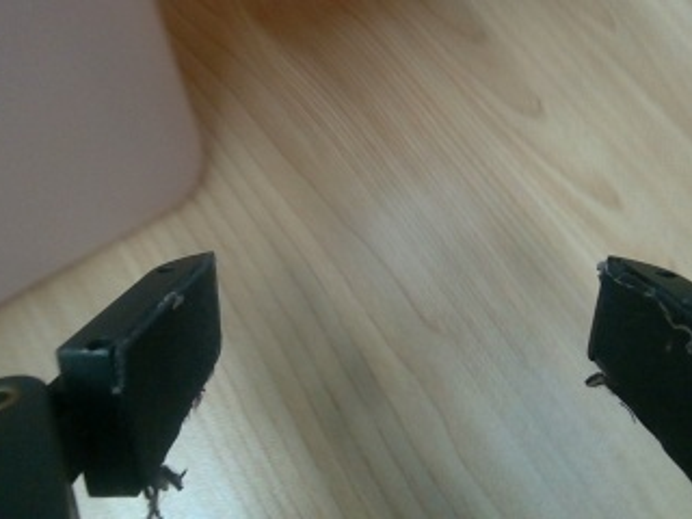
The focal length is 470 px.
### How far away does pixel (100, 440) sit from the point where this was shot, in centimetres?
6.6

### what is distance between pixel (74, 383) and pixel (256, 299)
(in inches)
4.0

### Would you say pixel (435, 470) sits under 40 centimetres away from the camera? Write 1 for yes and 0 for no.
1

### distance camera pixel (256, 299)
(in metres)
0.164

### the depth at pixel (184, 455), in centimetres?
14.9

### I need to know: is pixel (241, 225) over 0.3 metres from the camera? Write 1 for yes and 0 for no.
0

